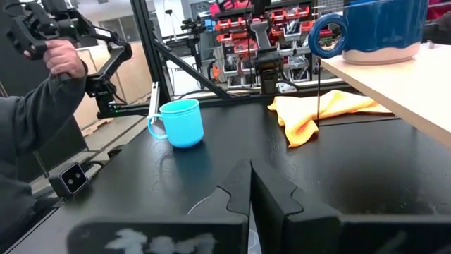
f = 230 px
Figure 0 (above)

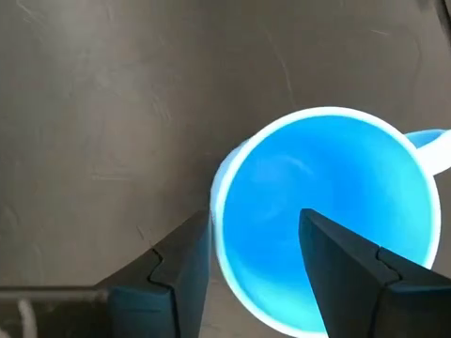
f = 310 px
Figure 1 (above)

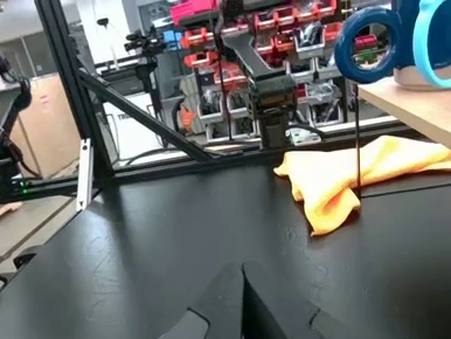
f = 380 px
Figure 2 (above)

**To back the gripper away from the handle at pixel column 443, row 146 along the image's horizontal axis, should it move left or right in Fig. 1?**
Left

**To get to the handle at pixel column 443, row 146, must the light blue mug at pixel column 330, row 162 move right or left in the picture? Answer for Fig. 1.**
Right

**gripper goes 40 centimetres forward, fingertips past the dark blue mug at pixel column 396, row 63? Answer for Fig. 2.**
Yep

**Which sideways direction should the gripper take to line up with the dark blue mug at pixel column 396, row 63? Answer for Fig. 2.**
Right

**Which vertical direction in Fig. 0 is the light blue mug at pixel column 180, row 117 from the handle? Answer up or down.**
Down

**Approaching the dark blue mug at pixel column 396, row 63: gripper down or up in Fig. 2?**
Up

